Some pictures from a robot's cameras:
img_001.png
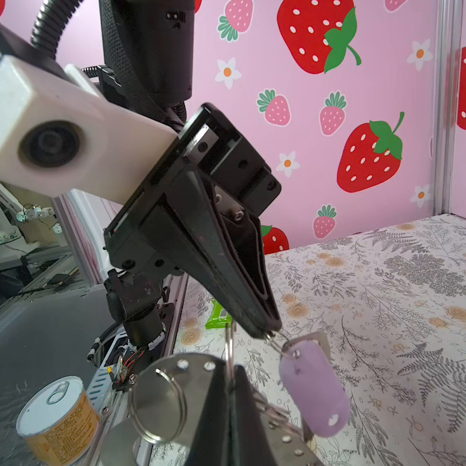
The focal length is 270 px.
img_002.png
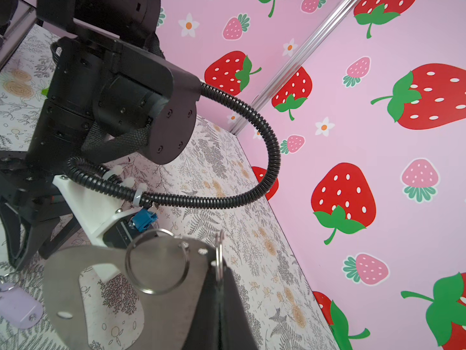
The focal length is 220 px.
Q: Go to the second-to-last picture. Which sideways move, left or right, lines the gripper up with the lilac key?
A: right
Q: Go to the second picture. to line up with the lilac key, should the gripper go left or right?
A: left
